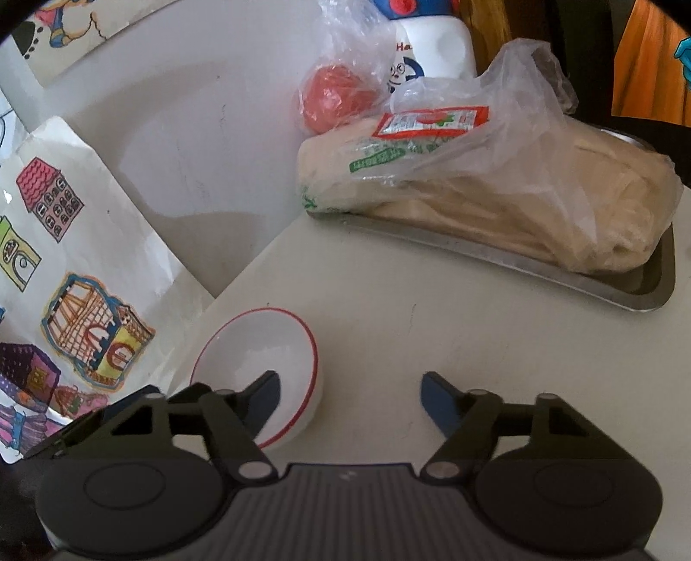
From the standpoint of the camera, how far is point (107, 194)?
0.582ft

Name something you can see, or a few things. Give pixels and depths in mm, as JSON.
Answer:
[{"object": "white bottle", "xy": [432, 39], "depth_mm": 192}, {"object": "metal tray", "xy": [605, 289], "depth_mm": 139}, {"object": "white counter", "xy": [432, 337], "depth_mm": 180}]

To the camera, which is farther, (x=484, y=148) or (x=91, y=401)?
(x=91, y=401)

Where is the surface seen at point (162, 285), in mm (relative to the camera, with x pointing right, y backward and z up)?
(-155, -233, 12)

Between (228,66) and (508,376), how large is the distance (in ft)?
0.978

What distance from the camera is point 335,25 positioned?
0.190 m

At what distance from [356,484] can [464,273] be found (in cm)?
17.0

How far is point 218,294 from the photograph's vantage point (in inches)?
10.96

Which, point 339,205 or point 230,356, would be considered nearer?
point 230,356

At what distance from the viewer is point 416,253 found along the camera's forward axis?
0.720ft

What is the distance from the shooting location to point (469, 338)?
0.171 m

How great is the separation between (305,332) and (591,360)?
0.526 feet

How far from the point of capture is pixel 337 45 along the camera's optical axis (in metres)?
0.197

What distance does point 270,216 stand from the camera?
0.287m

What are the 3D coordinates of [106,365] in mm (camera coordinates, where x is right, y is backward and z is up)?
(-212, -215, -58)

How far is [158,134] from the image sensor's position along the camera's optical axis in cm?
18.7

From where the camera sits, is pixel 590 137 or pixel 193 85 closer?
pixel 590 137

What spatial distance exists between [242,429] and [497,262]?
0.553 ft
